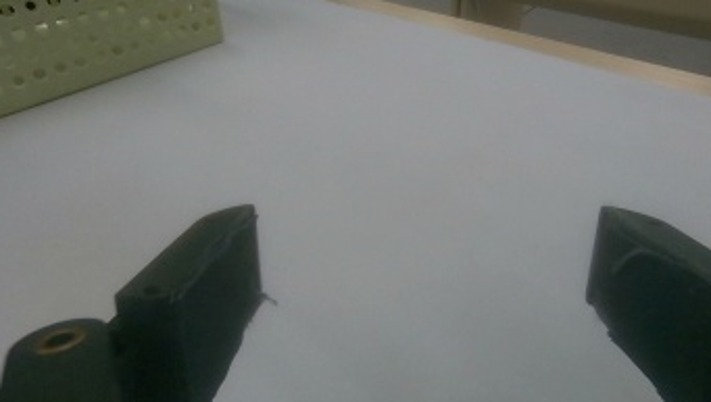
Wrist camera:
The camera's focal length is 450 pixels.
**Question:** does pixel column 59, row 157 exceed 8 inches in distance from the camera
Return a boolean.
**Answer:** true

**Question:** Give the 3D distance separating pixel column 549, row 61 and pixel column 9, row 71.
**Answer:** 16.9 inches

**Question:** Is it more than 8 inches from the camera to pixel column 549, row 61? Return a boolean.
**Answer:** true

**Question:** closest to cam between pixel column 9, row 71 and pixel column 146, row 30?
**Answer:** pixel column 9, row 71

